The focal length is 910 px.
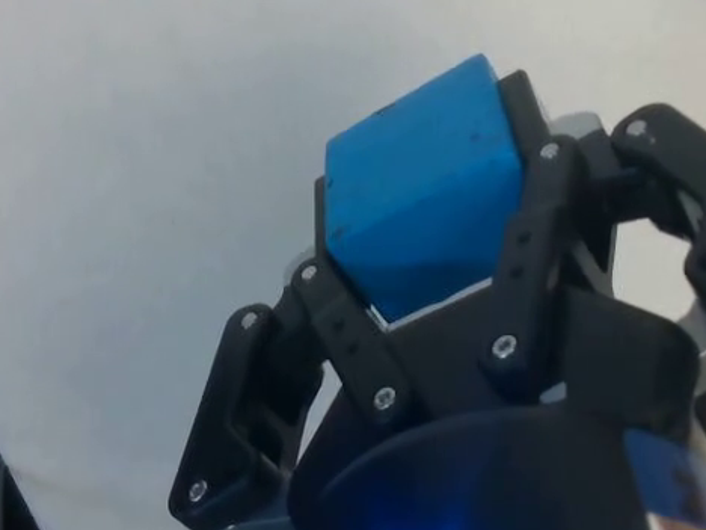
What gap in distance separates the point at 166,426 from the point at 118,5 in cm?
26.4

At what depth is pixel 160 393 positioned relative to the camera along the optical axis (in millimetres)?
537

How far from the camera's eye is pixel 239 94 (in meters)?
0.413

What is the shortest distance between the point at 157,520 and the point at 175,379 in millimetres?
137

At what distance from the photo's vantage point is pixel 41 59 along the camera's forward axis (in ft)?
1.347

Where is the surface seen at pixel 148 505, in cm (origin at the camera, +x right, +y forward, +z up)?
(-13.6, 60.4, -16.0)

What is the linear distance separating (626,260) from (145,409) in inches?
11.38

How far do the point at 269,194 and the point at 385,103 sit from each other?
75mm

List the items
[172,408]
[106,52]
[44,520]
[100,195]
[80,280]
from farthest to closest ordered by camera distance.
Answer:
[44,520], [172,408], [80,280], [100,195], [106,52]

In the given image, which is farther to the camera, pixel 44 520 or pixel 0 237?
pixel 44 520

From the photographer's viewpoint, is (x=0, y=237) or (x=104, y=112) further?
(x=0, y=237)

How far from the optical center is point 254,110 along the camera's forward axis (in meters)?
0.418

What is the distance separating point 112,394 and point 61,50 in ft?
0.717

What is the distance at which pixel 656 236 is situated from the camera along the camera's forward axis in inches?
17.44

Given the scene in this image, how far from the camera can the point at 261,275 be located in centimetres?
47.6

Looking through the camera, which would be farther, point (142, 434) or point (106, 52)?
point (142, 434)

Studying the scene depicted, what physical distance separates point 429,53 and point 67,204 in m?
0.196

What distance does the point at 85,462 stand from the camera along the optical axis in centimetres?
58.2

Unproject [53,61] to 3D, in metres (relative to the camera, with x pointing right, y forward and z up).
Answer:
(-0.133, 0.410, 0.091)

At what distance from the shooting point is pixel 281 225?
45.5 centimetres

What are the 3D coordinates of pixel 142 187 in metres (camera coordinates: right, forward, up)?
(-0.103, 0.448, 0.038)

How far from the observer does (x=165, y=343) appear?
512mm

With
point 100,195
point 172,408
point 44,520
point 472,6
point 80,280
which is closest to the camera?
point 472,6
